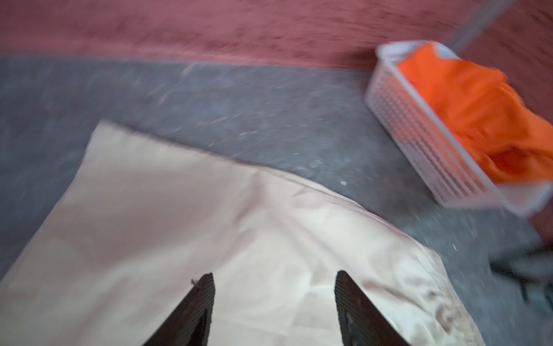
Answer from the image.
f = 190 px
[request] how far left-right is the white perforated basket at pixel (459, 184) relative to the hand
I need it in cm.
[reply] 32.0 centimetres to the right, roughly.
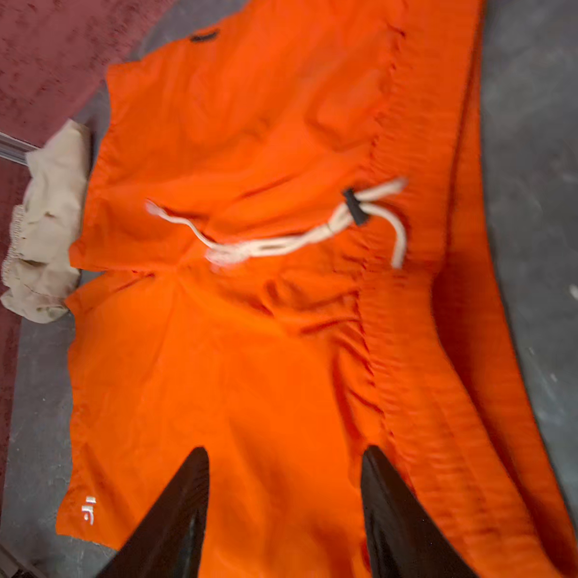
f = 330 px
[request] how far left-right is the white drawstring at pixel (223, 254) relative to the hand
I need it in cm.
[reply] 4.7 centimetres to the left, roughly.
